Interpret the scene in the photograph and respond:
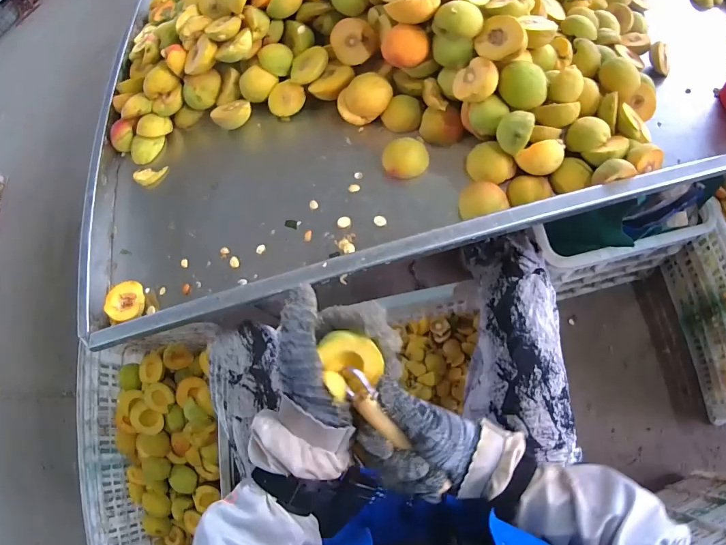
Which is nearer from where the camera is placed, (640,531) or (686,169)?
(640,531)

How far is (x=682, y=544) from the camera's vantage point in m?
0.22

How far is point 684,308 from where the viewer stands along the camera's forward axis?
0.70m

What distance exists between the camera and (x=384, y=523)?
352mm

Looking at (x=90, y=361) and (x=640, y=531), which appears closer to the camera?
(x=640, y=531)

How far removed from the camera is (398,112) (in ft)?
1.72

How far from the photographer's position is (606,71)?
45.3 cm

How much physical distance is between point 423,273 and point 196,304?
0.54 metres

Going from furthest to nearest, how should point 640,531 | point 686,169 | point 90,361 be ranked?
1. point 90,361
2. point 686,169
3. point 640,531

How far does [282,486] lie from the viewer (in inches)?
11.84

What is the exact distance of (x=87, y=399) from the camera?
65.8 cm

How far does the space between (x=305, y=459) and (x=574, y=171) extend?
1.389 ft

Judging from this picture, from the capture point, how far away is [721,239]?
1.770 feet

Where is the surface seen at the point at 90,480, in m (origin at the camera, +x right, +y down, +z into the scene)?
(-0.528, 0.390, 0.605)

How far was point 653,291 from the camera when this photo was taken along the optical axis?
77.6cm

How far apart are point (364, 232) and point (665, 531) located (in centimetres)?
44.3

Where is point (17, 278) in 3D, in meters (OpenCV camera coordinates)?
(-1.217, 0.016, 1.103)

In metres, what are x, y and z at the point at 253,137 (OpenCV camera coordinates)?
(-0.167, -0.203, 0.597)

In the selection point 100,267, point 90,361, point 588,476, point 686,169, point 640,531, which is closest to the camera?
point 640,531

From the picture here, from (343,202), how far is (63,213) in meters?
1.20

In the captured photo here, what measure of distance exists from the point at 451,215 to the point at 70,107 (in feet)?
4.88

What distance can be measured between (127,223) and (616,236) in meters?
0.76
